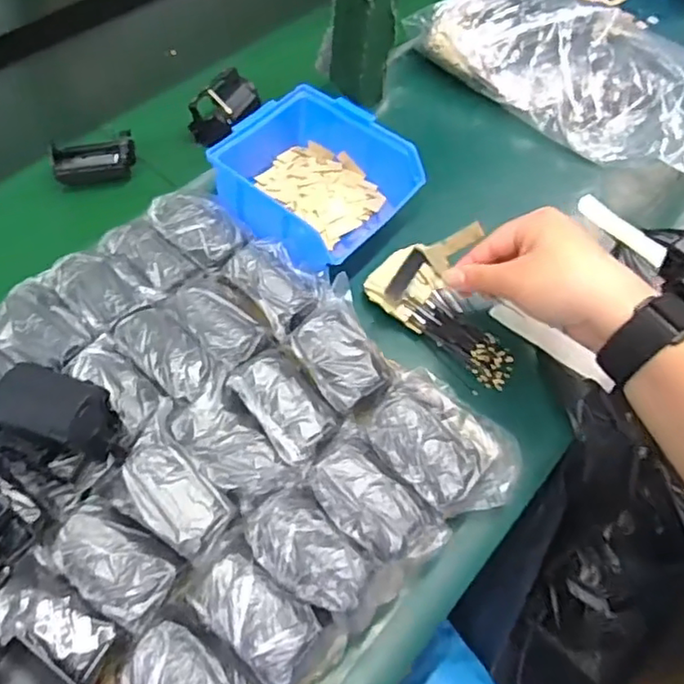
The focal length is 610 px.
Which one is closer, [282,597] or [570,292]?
[282,597]

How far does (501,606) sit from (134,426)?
14.92 inches

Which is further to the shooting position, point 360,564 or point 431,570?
point 431,570

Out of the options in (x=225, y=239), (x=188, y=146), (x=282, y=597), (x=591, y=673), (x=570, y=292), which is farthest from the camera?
(x=591, y=673)

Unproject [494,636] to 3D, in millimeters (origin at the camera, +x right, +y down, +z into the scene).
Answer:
(132, 259, 594)

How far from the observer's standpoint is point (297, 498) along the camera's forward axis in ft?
1.158

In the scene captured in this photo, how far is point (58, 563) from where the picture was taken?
0.322 metres

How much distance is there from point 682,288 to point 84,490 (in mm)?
354

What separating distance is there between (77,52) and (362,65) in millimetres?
616

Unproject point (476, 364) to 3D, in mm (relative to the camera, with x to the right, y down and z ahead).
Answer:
(96, 15, 462)

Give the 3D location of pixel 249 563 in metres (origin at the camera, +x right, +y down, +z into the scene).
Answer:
(-0.050, 0.115, 0.333)

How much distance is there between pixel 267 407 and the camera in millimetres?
380

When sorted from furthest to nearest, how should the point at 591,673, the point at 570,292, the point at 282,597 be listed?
the point at 591,673 → the point at 570,292 → the point at 282,597

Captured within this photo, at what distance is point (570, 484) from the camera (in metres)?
0.479

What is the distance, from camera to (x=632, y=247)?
538mm

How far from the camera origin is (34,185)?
0.539 m

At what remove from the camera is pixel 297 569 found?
0.335 metres

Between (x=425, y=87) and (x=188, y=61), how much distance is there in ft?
1.688

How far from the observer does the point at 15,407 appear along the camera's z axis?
0.340 meters

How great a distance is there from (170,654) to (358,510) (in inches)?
4.69

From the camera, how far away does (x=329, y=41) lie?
55.8 cm

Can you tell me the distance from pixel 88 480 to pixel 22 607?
0.068 metres

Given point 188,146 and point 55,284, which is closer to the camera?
point 55,284
